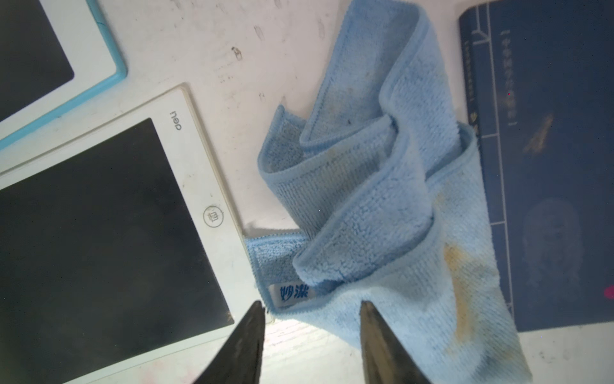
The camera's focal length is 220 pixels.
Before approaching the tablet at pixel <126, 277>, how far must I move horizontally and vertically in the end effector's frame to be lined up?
To line the gripper up with the tablet at pixel <126, 277> in its own frame, it should move 0.13m left and 0.03m down.
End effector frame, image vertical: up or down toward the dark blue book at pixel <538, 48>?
To be aimed dead at the dark blue book at pixel <538, 48>, I should move in my camera view up.
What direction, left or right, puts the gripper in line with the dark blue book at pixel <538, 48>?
To grasp the dark blue book at pixel <538, 48>, the jaws have to slide right.
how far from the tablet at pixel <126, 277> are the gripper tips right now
From the fingertips, the distance to the tablet at pixel <126, 277> comes to 0.14m.
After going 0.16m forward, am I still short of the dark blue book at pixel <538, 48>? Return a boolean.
false
